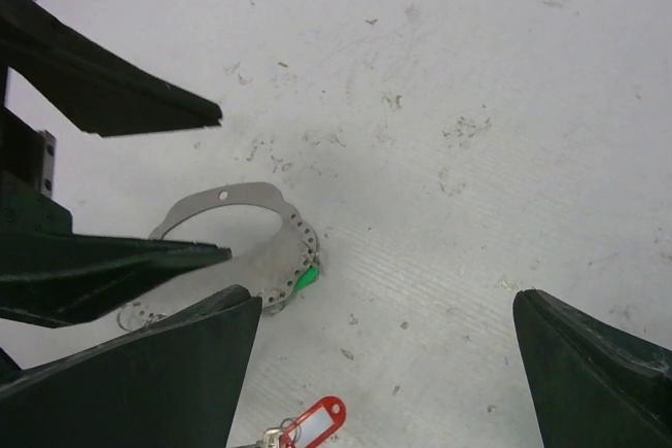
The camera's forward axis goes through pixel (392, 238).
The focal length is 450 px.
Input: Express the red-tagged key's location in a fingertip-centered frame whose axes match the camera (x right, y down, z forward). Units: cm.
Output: (-4.9, 10.7, 15.0)
